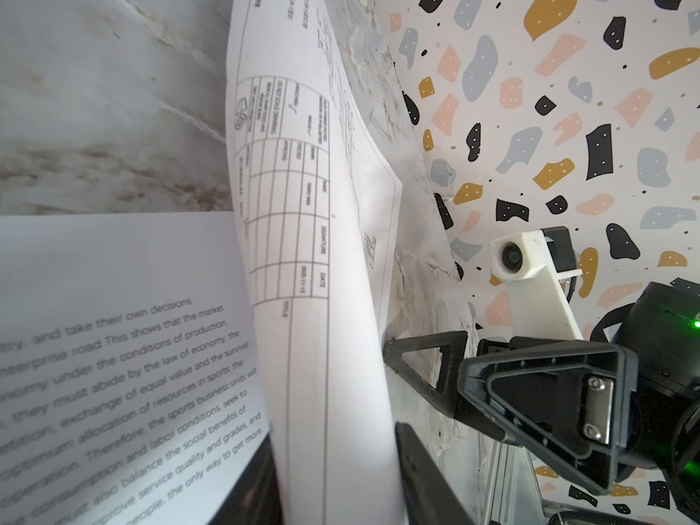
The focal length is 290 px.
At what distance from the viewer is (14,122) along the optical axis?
91mm

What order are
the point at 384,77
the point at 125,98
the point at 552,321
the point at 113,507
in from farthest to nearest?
the point at 384,77
the point at 552,321
the point at 125,98
the point at 113,507

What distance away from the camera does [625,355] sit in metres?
0.15

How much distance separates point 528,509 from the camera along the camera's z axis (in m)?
0.45

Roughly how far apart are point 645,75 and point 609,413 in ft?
1.15

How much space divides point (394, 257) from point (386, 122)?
0.14 metres

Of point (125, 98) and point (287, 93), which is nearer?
point (287, 93)

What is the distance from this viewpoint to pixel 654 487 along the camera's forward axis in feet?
1.39

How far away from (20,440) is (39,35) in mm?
122

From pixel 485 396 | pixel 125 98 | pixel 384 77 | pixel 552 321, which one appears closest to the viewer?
pixel 125 98

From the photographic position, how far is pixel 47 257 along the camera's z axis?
9.0 centimetres

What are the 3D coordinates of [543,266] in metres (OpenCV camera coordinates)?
(0.135, 0.003, 0.209)

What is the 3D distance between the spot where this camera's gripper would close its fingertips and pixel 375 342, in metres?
0.04

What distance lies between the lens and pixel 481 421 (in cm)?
21.6

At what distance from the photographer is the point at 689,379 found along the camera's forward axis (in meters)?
0.18

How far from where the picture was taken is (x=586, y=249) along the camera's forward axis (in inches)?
15.43

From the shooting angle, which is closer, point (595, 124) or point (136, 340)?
point (136, 340)

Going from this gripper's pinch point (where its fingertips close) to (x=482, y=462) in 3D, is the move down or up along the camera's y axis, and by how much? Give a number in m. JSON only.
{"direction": "down", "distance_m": 0.168}

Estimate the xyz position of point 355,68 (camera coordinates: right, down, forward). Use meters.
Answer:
(0.003, -0.163, 0.273)

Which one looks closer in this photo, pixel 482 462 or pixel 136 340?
pixel 136 340

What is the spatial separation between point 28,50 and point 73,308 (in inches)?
3.20

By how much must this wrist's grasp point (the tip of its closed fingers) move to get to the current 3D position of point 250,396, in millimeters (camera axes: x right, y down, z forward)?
(-44, 3, 42)

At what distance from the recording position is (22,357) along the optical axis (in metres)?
0.08

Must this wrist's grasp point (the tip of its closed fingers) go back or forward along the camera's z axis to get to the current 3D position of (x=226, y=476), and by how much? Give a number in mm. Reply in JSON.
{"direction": "forward", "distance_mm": 27}

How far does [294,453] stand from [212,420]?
0.236ft

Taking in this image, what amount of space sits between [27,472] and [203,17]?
0.621 ft

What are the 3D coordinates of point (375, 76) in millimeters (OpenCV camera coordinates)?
(24, -173, 303)
